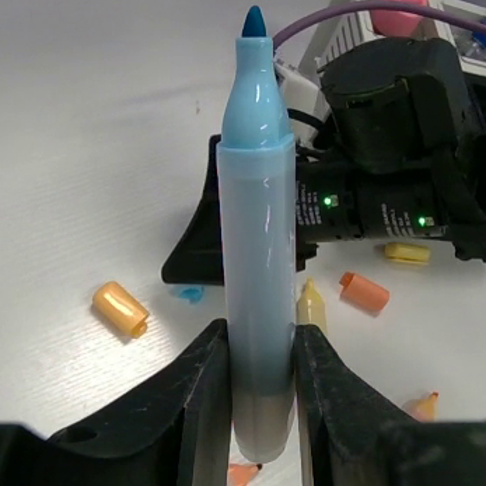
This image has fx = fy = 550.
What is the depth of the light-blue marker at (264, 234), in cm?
12.1
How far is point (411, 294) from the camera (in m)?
0.533
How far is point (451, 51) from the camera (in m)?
0.296
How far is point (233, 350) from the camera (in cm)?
11.9
